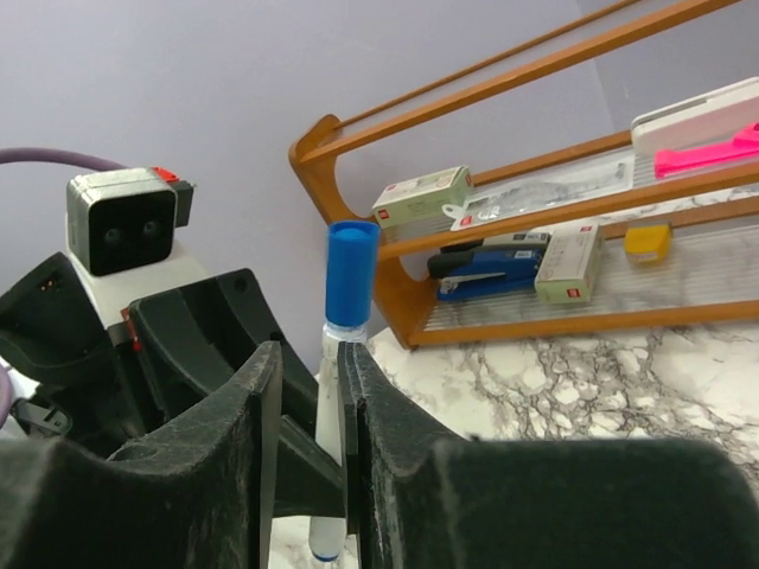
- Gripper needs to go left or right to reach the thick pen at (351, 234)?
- Right
